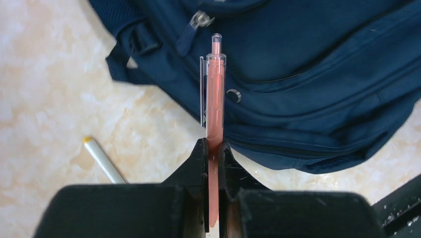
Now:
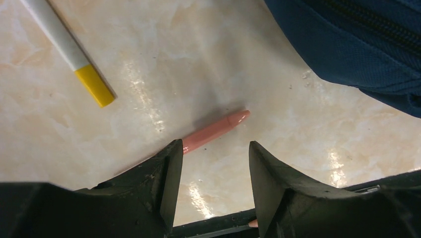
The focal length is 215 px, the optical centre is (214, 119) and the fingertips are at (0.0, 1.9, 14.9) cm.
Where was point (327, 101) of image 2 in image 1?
[273, 183]
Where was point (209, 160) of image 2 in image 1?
out of view
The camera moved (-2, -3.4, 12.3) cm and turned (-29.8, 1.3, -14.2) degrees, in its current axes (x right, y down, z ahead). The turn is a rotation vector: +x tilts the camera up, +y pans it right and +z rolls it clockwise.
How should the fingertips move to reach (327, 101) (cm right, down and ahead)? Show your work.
Match in image 1: (273, 183)
Lens distortion: small
Corrected for the turn = (273, 183) rotated by (29.8, -1.3, 14.2) degrees = (263, 81)
Shift in x = 263 - 327 = -64 px
Pixels from centre = 263 - 214 = 49 px
Depth = (focal length * move right - pixels from centre * move ahead) / shift = (215 * (-2) - 49 * 12.3) / (-64) = (-430 - 602.7) / (-64) = -1032.7 / (-64) = 16.1 cm
Right of the camera = (x - centre x) * depth / focal length = (327 - 214) * 16.1 / 215 = 8.5 cm
Down from the camera = (y - centre y) * depth / focal length = (101 - 119) * 16.1 / 215 = -1.3 cm
From the fingertips = (right, down, depth) - fingertips = (8.5, -1.3, 16.1) - (0.0, 1.9, 14.9) = (8.5, -3.2, 1.2) cm
If I closed now, would that point be between the fingertips? no
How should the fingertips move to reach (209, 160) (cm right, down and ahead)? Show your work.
Match in image 1: out of view, so can't triangulate
Depth by eye ~ 18.5 cm
Right of the camera = (x - centre x) * depth / focal length = (209 - 214) * 18.5 / 215 = -0.4 cm
Down from the camera = (y - centre y) * depth / focal length = (160 - 119) * 18.5 / 215 = 3.5 cm
From the fingertips = (right, down, depth) - fingertips = (-0.4, 3.5, 18.5) - (0.0, 1.9, 14.9) = (-0.4, 1.6, 3.6) cm
If I closed now, would that point be between the fingertips? no
